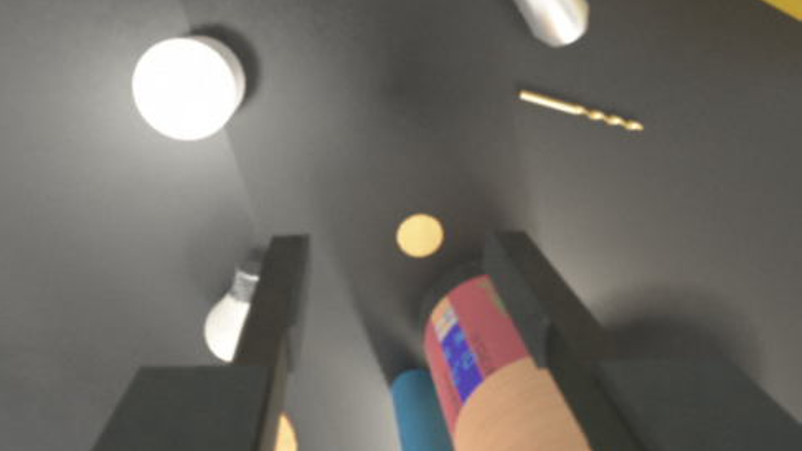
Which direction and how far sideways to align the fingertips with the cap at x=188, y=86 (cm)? left: 6.9 cm
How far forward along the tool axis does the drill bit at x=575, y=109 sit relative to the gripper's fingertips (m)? 0.108 m
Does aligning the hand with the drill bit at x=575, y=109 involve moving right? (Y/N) Y
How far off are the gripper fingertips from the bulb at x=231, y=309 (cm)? 12.5 cm
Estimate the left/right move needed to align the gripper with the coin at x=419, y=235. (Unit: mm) right: 22 mm
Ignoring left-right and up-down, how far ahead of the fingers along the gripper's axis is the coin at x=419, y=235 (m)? 0.107 m
